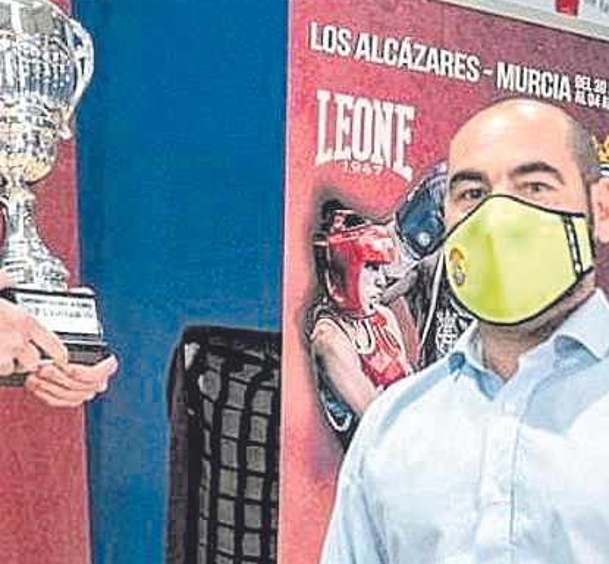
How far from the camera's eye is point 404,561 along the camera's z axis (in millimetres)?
2218

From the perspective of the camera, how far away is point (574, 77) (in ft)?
10.3

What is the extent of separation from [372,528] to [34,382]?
42 centimetres

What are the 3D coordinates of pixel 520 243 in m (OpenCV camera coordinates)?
(0.24, -0.04, 2.32)

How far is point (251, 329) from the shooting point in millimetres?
3080

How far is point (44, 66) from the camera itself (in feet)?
7.84

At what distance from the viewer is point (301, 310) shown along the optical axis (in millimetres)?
2692

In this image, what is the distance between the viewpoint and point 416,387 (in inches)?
91.9

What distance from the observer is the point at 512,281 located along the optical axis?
230 cm

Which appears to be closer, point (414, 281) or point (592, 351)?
point (592, 351)

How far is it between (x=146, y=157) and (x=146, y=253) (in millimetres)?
135

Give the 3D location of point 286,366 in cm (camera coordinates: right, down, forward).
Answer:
(-2, 11, 267)

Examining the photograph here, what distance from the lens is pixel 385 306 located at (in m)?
2.81

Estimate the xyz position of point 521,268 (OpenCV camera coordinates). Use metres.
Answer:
(0.24, -0.01, 2.31)

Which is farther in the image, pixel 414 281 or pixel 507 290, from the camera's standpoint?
pixel 414 281

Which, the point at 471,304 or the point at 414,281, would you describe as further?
the point at 414,281

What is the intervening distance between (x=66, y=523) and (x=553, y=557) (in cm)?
59

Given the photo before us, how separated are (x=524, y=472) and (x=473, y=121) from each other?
441mm

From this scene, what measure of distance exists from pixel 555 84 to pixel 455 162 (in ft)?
2.25

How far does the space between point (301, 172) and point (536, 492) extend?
2.15 feet

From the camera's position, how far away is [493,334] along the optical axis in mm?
2345
